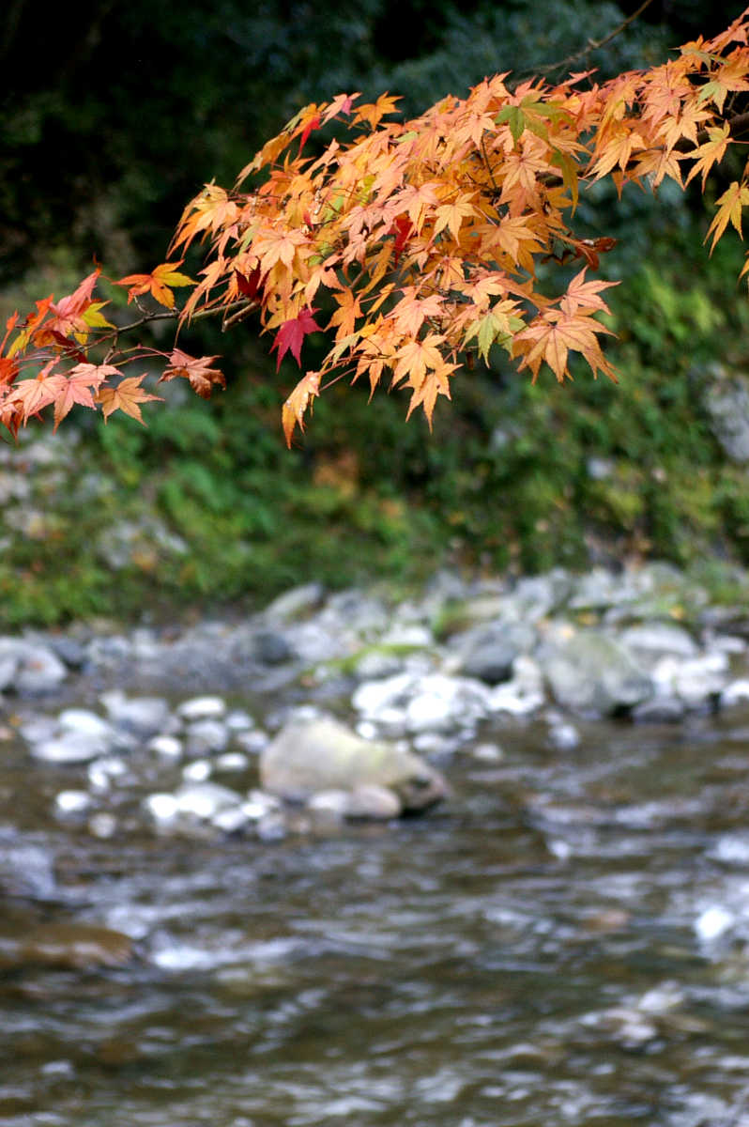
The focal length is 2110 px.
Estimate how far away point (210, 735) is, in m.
11.414
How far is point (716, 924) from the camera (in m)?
7.258
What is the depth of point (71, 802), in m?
9.367
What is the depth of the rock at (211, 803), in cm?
939.8
